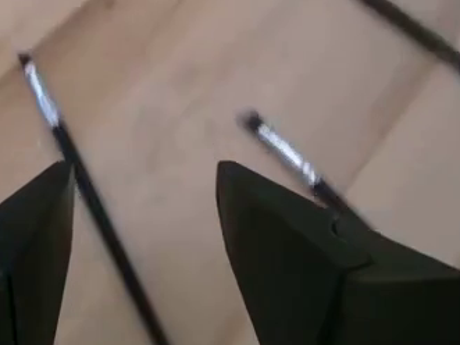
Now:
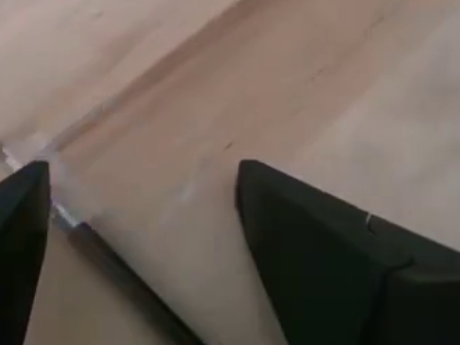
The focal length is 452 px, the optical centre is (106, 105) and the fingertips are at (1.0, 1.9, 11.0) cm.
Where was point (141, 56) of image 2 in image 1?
[6, 59]
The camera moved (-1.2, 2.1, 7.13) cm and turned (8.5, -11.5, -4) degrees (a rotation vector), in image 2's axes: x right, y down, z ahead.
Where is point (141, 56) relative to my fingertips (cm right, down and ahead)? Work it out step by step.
Match in image 1: (6, 59)
Lens distortion: small
Corrected for the turn = (6, 59) rotated by (-8.5, 11.5, 4) degrees = (100, 123)
Shift in y = 123 − 56 = 67 px
Pixels from centre = 123 − 105 = 18 px
Depth = (focal length × move down − pixels from centre × move ahead) / shift = (452 × 2.1 − 18 × 7.13) / 67 = (949.2 − 128.34) / 67 = 820.86 / 67 = 12.3 cm
Right of the camera = (x − centre x) × depth / focal length = (141 − 106) × 12.3 / 452 = 1.0 cm
Down from the camera = (y − centre y) × depth / focal length = (56 − 105) × 12.3 / 452 = -1.3 cm
Offset = (right, down, depth) − fingertips = (1.0, -1.3, 12.3) − (1.0, 1.9, 11.0) = (0.0, -3.2, 1.3) cm
Between the fingers? no
